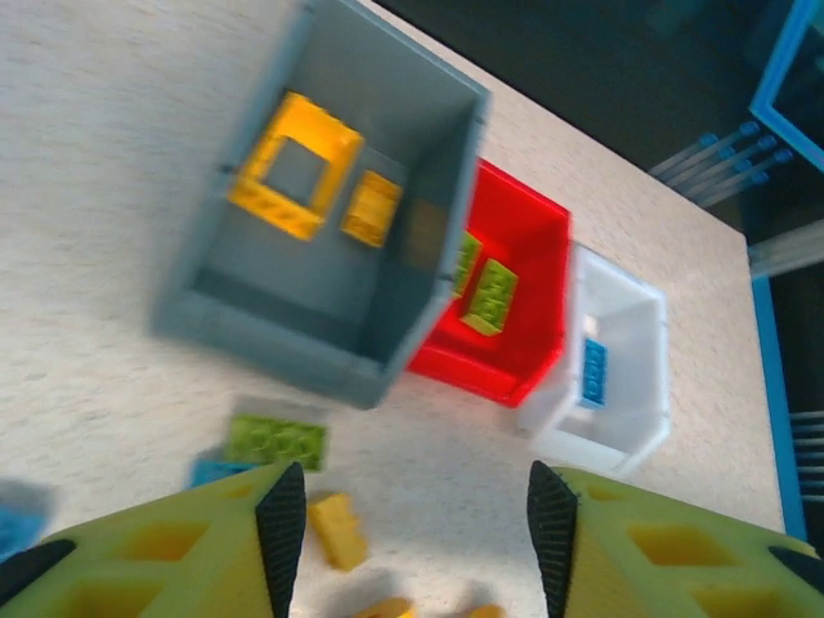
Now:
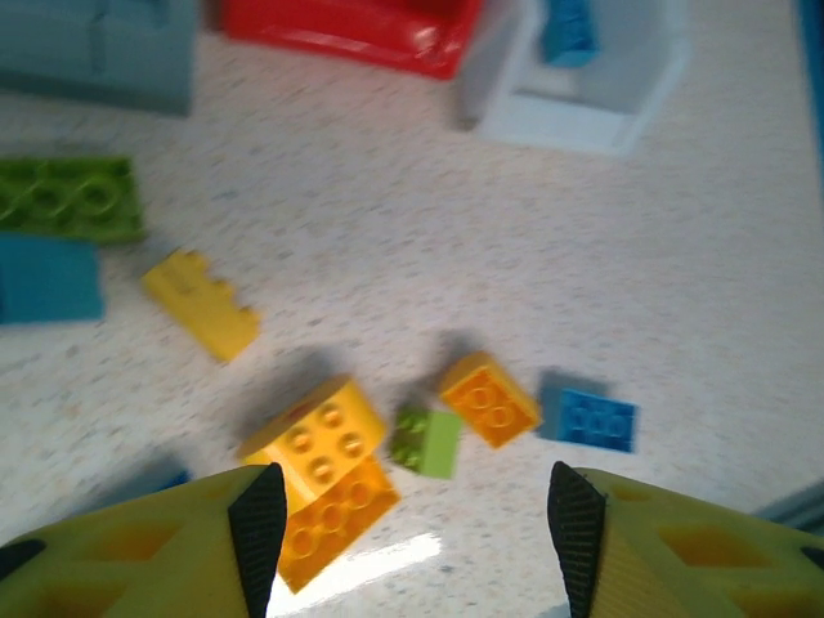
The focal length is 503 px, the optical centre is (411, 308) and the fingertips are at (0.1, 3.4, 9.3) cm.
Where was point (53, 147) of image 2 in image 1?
[294, 416]
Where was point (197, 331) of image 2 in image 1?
[330, 544]
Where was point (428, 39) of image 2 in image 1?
[507, 387]
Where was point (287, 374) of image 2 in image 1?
[367, 585]
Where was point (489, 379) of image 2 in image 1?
out of view
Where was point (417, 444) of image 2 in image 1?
out of view
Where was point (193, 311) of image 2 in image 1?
[334, 532]
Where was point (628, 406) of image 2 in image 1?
out of view
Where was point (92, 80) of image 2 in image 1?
[334, 392]
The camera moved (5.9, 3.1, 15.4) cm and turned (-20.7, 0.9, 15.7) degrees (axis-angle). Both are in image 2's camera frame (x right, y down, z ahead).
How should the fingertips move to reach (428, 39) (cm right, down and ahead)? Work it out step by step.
Same point in image 1: (507, 387)
Lens distortion: small
Without the rotation = (507, 387) rotated by (20.7, -0.9, -15.7) degrees = (493, 177)
Disparity in y = 177 - 39 = 138 px
Pixels from centre = 177 - 308 = -131 px
Depth = (focal length × move down - pixels from centre × move ahead) / disparity = (503 × 3.1 - (-131) × 15.4) / 138 = (1559.3 - (-2017.4)) / 138 = 3576.7 / 138 = 25.9 cm
Right of the camera ≈ 0.8 cm
Down from the camera ≈ -14.0 cm
Offset = (right, down, depth) - fingertips = (0.8, -14.0, 25.9) - (0.1, 3.4, 9.3) = (0.7, -17.4, 16.6) cm
Is that point where the fingertips would close? no
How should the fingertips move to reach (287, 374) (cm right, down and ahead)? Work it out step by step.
Same point in image 1: (367, 585)
Lens distortion: small
Without the rotation = (367, 585) rotated by (20.7, -0.9, -15.7) degrees = (409, 384)
Disparity in x = 409 - 287 = 122 px
Pixels from centre = 409 - 411 = -2 px
Depth = (focal length × move right - pixels from centre × move ahead) / disparity = (503 × 5.9 - (-2) × 15.4) / 122 = (2967.7 - (-30.8)) / 122 = 2998.5 / 122 = 24.6 cm
Right of the camera = (x - centre x) × depth / focal length = (287 - 411) × 24.6 / 503 = -6.1 cm
Down from the camera = (y - centre y) × depth / focal length = (374 - 308) × 24.6 / 503 = 3.2 cm
Offset = (right, down, depth) - fingertips = (-6.1, 3.2, 24.6) - (0.1, 3.4, 9.3) = (-6.2, -0.2, 15.3) cm
Is that point where the fingertips would close? no
